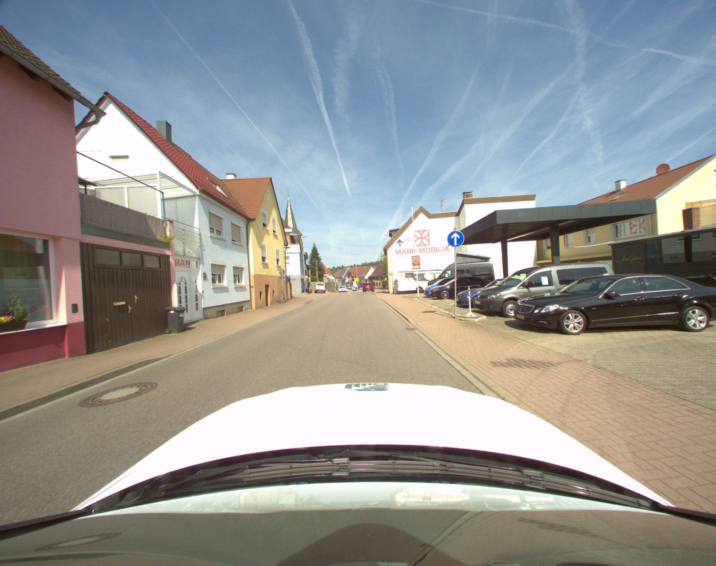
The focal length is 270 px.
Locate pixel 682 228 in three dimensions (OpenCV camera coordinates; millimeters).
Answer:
(19491, -3199, 16360)

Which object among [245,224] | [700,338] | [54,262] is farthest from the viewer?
[245,224]

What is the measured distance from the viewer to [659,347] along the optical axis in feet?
17.7

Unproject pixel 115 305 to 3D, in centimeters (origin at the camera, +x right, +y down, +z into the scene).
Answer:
(-698, 67, 754)

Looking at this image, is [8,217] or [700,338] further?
[700,338]

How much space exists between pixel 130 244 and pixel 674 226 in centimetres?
2779

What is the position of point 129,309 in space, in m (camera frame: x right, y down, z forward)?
(-6.97, 0.84, 8.02)

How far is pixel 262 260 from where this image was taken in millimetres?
20130

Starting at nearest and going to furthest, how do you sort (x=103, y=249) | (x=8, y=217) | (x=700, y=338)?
(x=8, y=217)
(x=700, y=338)
(x=103, y=249)

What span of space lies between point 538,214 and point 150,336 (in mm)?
16846

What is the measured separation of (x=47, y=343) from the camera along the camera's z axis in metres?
5.85

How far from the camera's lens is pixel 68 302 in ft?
20.8

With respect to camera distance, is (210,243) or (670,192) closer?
(210,243)

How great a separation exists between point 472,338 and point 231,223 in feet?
48.6

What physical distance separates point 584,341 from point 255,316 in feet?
44.0

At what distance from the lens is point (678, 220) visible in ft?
53.9

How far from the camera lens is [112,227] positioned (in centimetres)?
763

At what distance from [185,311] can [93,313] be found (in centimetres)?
292

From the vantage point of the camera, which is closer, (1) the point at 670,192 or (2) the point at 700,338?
(2) the point at 700,338

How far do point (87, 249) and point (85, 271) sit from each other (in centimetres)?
59

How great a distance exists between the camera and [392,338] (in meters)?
7.46

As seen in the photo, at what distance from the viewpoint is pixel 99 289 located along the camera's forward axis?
7.11 m

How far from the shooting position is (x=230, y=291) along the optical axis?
15383mm
